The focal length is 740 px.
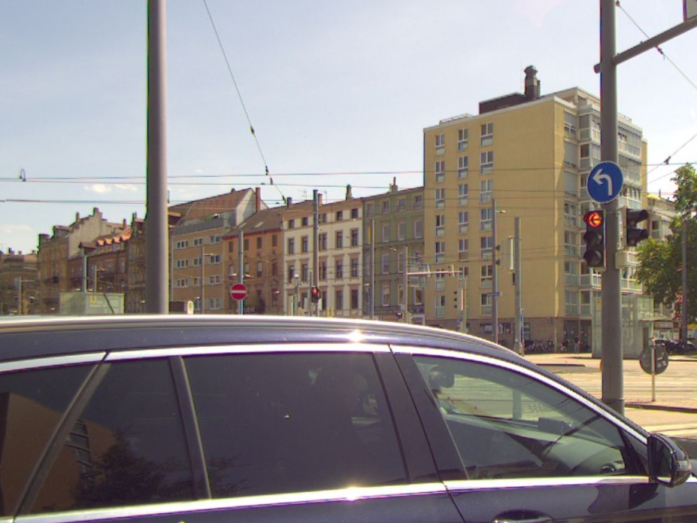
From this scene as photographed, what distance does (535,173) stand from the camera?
2725 inches

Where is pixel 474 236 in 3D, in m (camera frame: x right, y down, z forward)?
(12.61, -2.34, 73.76)

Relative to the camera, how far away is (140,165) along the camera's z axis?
935 cm

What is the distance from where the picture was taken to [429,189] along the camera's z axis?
78.4 metres

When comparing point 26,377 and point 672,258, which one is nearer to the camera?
point 26,377

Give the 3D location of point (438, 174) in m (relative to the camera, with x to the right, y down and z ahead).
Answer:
(9.52, -8.62, 78.11)

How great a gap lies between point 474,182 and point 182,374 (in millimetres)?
73890

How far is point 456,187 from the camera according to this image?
76026 millimetres

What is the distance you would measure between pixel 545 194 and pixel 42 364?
228ft

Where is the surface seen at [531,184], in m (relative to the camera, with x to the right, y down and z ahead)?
(17.24, -6.86, 69.53)

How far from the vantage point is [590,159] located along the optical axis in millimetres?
11073

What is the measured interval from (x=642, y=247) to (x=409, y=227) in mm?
24537

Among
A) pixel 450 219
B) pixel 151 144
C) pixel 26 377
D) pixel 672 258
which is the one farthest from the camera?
pixel 450 219

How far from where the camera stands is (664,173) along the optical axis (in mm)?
69948

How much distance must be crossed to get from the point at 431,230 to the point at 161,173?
69.2 m

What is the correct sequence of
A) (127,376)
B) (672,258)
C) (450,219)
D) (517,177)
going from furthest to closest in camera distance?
(450,219), (517,177), (672,258), (127,376)

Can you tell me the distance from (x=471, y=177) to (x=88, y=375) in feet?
243

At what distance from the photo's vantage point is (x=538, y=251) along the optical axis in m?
68.4

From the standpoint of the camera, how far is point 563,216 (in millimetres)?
70178

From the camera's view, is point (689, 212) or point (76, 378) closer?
point (76, 378)

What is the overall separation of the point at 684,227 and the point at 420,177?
26.9m

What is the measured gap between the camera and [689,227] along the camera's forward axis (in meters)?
65.6

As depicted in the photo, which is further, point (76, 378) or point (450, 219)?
point (450, 219)
